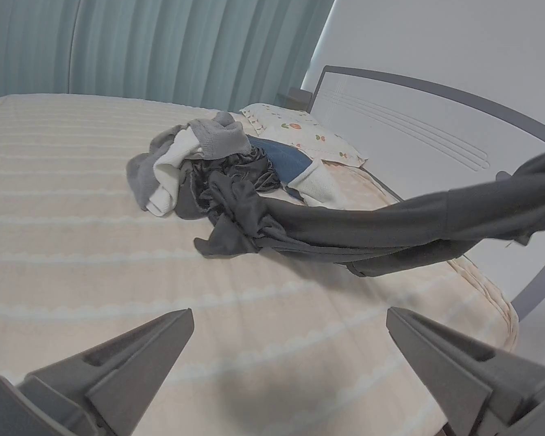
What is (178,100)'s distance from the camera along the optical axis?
130.6 centimetres

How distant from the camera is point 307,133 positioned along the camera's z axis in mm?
785

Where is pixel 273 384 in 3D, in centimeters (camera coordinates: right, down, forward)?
(-0.1, 16.6, 17.8)

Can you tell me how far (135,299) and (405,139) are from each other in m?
0.870

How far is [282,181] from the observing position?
50.0 centimetres

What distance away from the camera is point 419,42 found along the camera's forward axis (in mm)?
558

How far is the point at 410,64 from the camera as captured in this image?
61.7 cm

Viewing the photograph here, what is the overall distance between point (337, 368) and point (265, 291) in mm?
130

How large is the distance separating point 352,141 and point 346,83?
345mm

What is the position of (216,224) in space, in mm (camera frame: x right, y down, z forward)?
(-87, 11, 325)

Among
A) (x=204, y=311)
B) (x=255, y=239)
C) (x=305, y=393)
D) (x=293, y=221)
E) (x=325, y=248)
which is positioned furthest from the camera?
(x=255, y=239)

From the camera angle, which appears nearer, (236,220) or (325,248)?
(325,248)

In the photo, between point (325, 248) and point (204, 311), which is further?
point (325, 248)

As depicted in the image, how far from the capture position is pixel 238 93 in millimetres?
1418

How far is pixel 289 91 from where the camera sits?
4.919 feet

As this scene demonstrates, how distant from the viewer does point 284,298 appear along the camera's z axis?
0.893ft

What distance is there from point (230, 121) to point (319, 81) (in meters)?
1.091

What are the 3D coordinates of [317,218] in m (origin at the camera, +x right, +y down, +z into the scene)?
(0.056, 0.001, 0.260)

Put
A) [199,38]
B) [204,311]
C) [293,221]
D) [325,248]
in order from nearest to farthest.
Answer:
[204,311]
[325,248]
[293,221]
[199,38]

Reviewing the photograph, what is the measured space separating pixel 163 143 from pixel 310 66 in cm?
149.0

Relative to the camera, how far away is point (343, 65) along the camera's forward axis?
1008 mm

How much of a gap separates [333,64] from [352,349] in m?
1.444

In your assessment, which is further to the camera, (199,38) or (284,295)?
(199,38)
